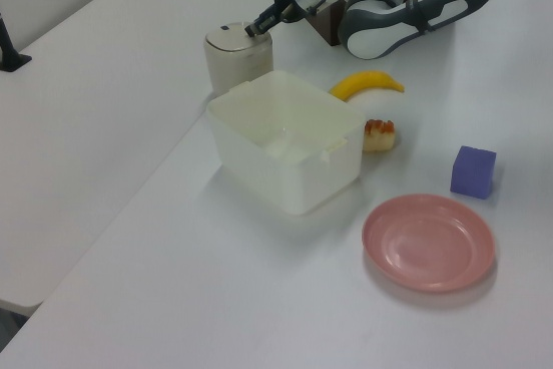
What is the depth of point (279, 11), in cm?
116.1
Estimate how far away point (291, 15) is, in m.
1.157
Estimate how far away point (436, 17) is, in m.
0.985
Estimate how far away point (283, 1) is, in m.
1.146
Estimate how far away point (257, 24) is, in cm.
117.4
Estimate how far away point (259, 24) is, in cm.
117.5
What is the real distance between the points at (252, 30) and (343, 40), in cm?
25.4
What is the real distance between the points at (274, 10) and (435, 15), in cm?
32.3
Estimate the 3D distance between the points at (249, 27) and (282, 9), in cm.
12.7
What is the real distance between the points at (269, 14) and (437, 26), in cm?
33.2
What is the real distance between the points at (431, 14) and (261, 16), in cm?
36.9
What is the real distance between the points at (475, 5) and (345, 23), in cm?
21.4
